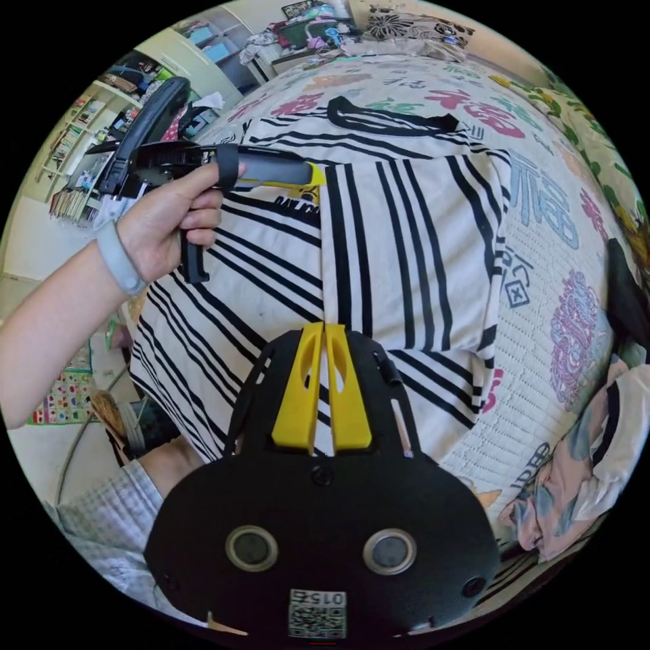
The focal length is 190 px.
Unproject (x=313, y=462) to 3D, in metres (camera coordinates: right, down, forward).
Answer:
(-0.004, 0.038, 0.048)

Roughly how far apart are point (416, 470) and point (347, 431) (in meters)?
0.027

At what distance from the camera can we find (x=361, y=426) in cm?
6.3

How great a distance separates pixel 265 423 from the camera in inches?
2.52

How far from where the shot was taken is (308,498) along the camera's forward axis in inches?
1.53

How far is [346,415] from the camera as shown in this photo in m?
0.067

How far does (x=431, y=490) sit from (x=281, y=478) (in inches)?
1.71

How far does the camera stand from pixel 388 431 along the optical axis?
61 mm

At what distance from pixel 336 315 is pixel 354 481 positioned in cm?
12.9

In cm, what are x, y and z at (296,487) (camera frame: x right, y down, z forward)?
(-0.8, 4.2, 4.2)

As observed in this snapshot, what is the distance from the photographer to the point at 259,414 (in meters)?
0.067

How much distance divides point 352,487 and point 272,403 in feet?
0.144

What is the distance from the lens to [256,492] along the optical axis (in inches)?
1.53

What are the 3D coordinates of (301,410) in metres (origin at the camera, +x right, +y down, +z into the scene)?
(-0.010, 0.030, 0.070)

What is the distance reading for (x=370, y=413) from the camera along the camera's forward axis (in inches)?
2.66

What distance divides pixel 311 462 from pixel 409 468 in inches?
1.15

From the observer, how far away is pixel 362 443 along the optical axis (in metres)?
0.058
